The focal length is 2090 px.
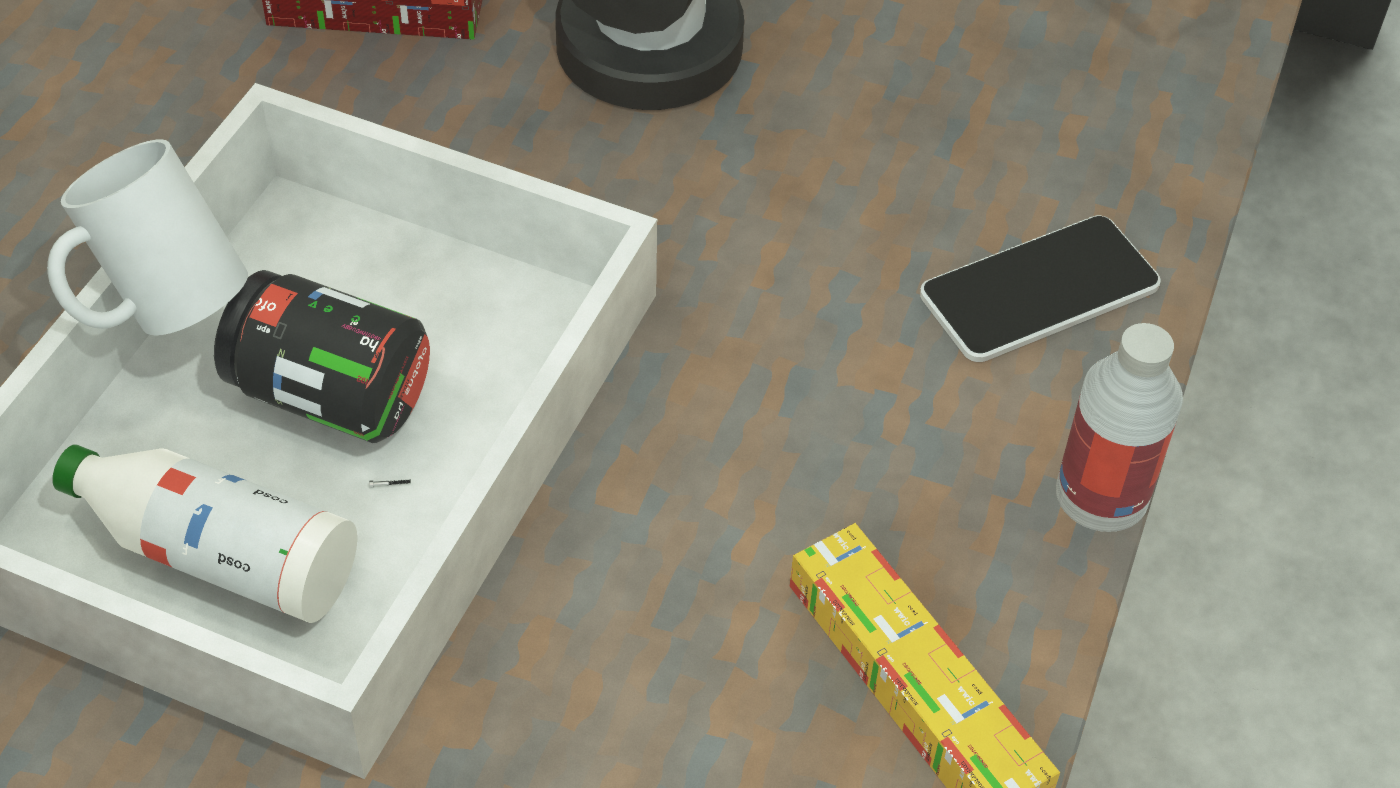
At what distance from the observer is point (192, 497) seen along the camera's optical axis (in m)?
1.216

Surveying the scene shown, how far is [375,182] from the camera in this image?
4.680 ft

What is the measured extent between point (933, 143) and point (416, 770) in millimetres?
608

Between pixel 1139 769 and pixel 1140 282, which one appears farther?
pixel 1139 769

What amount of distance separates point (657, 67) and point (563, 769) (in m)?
0.549

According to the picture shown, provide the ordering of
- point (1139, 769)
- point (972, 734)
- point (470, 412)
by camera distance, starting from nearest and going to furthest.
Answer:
1. point (972, 734)
2. point (470, 412)
3. point (1139, 769)

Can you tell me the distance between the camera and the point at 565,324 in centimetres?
139.0

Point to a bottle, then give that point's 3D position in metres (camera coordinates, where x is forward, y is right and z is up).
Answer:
(1121,432), at (1.223, 0.247, -0.023)

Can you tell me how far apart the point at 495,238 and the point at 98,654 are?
392 mm

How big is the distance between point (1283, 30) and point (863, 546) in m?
0.617

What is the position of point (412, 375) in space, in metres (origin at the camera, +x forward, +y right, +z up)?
(1.312, -0.181, 0.012)

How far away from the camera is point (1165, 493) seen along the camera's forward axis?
216.3cm

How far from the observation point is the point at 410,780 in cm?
118.0

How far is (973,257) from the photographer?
1.441m

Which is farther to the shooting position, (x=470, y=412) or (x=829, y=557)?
(x=470, y=412)

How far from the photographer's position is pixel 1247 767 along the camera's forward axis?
1966 millimetres

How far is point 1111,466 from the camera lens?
4.098ft

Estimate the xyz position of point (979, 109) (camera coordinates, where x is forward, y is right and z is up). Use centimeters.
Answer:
(153.3, 20.5, 20.9)

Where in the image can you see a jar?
(322,354)
